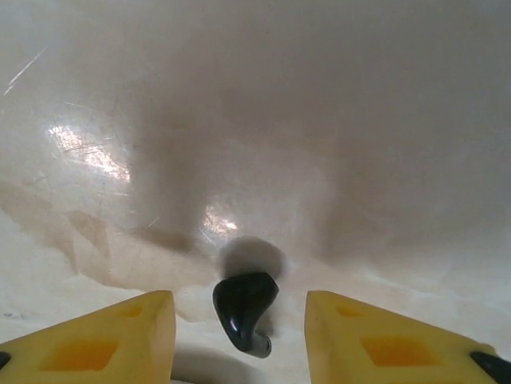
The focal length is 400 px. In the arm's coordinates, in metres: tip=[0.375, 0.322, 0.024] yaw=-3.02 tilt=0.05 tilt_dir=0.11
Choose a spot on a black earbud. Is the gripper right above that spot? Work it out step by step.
Black earbud: at (247, 309)
Spot straight below the gripper: (241, 289)
Offset right in the picture ≈ 0.001 m
Offset up in the picture ≈ -0.005 m
Picture right, in the arm's axes = (cos(yaw), sin(yaw)) = (cos(-3.02), sin(-3.02)) = (-0.993, -0.121)
Picture up, in the arm's axes = (-sin(yaw), cos(yaw)) = (0.121, -0.993)
Move = offset right · picture right + offset up · picture up = 0.001 · (-0.993, -0.121) + (-0.005) · (0.121, -0.993) = (-0.002, 0.005) m
New position = tip + move = (0.375, 0.322) + (-0.002, 0.005) = (0.373, 0.327) m
Distance to move = √((-0.002)² + 0.005²) = 0.005 m
Lined up (within 0.02 m)? 0.005 < 0.02, so yes
